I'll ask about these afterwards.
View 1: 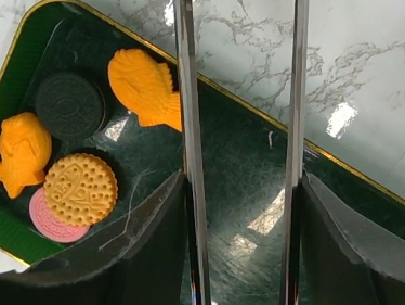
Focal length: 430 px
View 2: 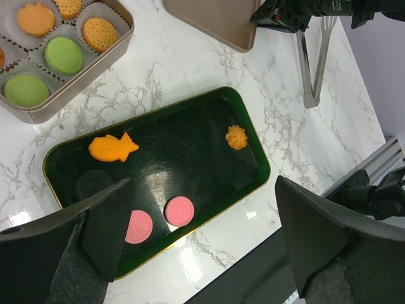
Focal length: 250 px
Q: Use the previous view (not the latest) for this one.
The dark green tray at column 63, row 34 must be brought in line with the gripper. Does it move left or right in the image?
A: right
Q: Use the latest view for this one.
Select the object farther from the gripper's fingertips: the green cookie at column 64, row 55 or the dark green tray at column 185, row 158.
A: the green cookie
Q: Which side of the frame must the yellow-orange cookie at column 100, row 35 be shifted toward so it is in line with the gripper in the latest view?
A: right
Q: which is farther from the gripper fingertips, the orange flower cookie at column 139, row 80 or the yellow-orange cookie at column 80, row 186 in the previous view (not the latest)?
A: the yellow-orange cookie
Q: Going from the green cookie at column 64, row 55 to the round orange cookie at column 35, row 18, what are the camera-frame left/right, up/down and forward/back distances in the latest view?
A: left: 2.9 centimetres; up: 4.1 centimetres; back: 1.0 centimetres
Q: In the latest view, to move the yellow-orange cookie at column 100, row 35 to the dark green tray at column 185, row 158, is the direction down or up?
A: down
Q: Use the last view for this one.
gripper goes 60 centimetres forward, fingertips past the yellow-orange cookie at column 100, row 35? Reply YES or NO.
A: YES
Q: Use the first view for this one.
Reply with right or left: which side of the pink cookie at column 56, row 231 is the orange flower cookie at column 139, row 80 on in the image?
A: right
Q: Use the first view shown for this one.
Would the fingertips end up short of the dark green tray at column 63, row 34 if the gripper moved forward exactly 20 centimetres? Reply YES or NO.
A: NO
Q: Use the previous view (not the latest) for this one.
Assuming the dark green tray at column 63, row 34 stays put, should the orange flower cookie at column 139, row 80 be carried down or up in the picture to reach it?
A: up
